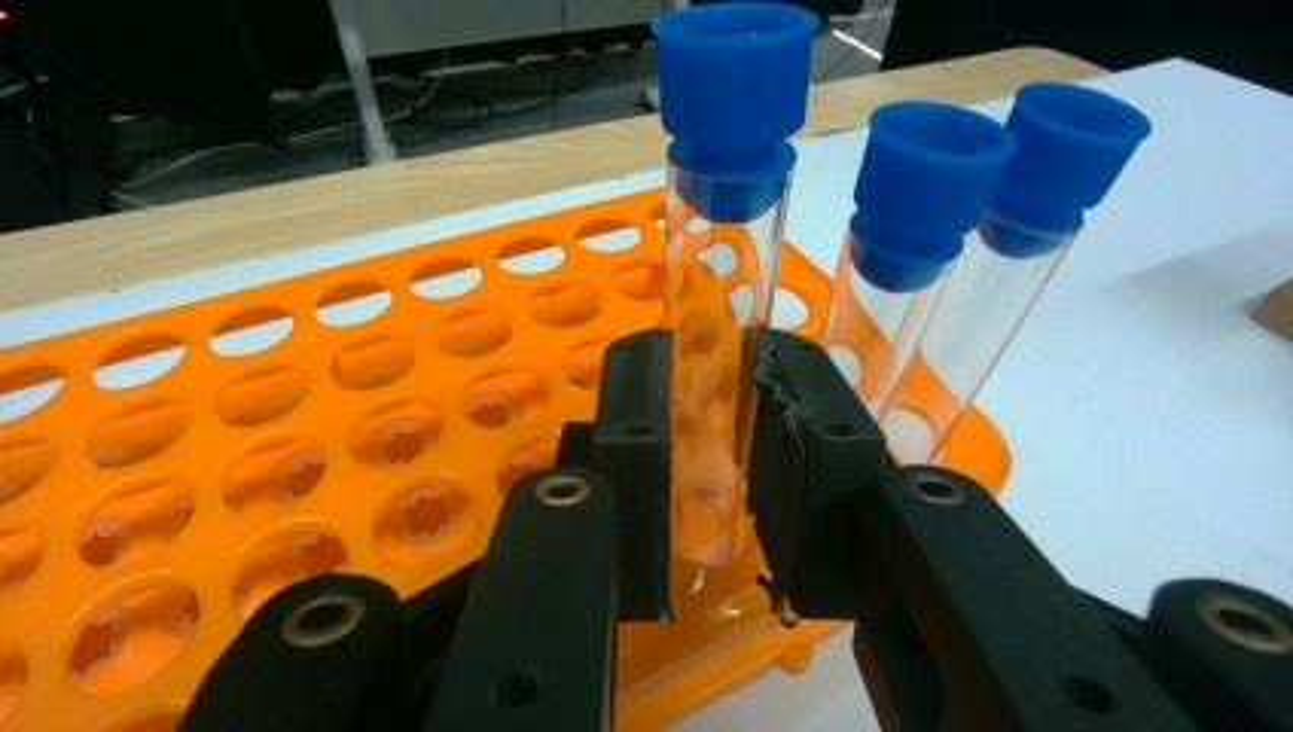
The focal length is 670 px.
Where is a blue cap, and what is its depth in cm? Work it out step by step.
Location: (940, 147)
Edges: (891, 287), (950, 108)
Span in the image = sqrt((950 - 891)**2 + (287 - 108)**2) = 188 px
Real span ~ 2.2 cm
Depth = focal length * real span / span in the image = 670 * 2.2 / 188 = 7.8 cm
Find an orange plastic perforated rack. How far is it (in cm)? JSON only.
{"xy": [282, 434], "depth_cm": 12.9}
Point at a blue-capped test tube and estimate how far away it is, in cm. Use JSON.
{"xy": [1081, 129], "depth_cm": 8.2}
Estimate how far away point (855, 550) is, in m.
0.08
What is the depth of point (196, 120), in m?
1.42
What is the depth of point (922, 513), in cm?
6.7
